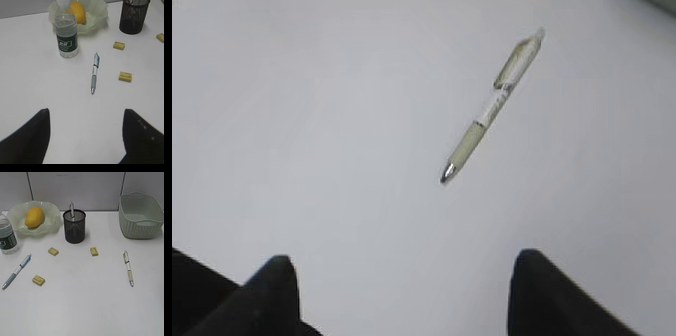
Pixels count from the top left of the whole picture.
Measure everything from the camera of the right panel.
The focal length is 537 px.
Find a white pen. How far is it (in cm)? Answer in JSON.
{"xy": [495, 102], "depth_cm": 40.8}
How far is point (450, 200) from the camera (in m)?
0.408
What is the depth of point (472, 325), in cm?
39.9
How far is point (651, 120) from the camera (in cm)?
41.4
